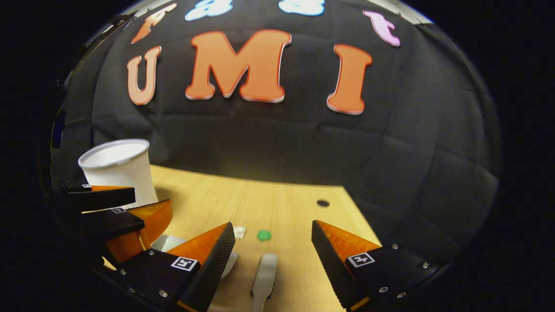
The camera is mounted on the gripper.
Judging from the image, how far is the white scrap seen at column 240, row 231 from the green scrap seen at column 264, row 235 (mm)? No need to be exact. Answer: 68
What depth would a depth sensor at the camera report for the table seen at column 291, row 206 (mm)? No need to be exact. Answer: 534
Need depth of the spot at column 171, row 234 from the camera. Use mm. No need to be exact. Answer: 307
How far is the white scrap seen at column 240, row 231 from where the picture was taken (mm)? No need to be exact. Answer: 379
